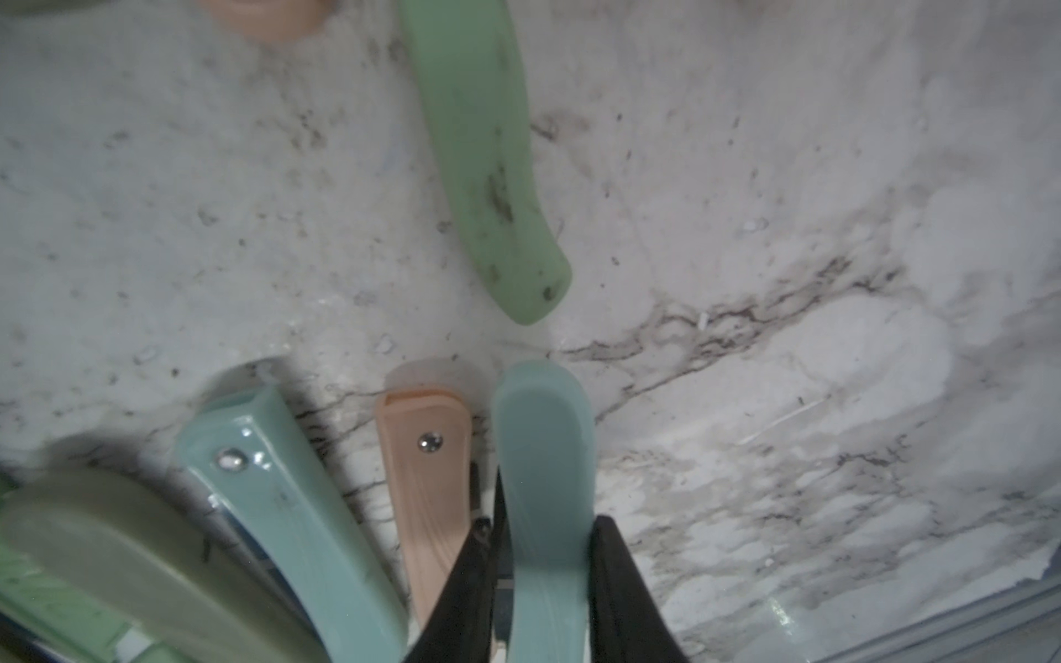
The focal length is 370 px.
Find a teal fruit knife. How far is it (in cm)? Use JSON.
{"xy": [462, 47], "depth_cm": 5.9}
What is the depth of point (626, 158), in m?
0.081
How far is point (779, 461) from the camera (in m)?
0.129
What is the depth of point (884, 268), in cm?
10.7
